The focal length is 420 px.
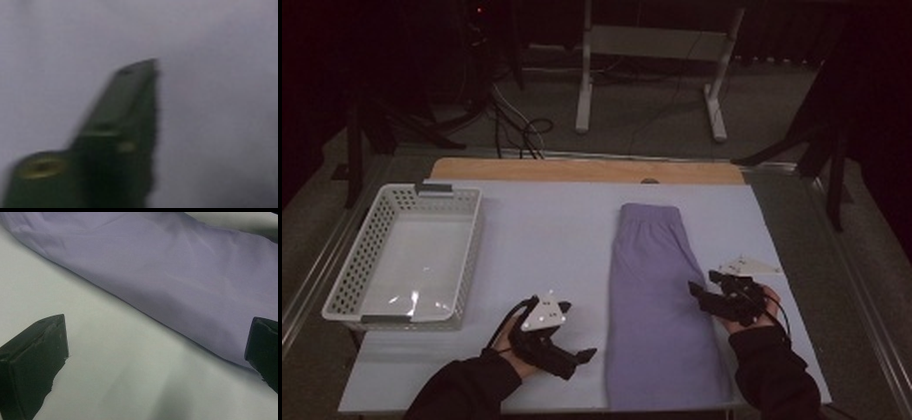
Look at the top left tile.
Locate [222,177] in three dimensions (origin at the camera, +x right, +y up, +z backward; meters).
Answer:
(0.029, -0.025, -0.143)

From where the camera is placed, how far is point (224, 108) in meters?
0.154

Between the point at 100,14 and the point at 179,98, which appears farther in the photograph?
the point at 100,14

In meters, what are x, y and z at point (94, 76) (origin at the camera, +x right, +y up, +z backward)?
(-0.017, 0.011, -0.172)

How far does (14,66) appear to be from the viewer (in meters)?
0.182

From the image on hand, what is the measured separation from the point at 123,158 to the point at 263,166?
83 millimetres

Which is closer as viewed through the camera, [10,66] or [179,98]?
[179,98]

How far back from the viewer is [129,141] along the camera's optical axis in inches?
2.97

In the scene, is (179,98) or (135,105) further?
(179,98)

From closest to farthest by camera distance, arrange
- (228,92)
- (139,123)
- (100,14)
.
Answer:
(139,123)
(228,92)
(100,14)

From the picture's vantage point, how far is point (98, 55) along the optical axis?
0.175 metres

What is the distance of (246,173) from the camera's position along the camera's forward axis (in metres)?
0.143

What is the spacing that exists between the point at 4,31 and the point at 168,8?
0.229 feet

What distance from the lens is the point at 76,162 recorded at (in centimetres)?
7.3

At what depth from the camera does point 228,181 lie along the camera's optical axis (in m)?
0.143

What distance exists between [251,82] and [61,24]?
0.276 ft

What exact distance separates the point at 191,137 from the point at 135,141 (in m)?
0.072

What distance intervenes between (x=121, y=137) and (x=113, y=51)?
104 mm

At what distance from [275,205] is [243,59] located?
0.056 metres

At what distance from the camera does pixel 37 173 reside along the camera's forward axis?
0.070 m

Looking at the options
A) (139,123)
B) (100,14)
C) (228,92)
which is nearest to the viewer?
(139,123)

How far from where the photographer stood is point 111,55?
17.4 centimetres

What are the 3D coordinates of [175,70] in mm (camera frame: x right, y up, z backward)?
(15, 13, -164)
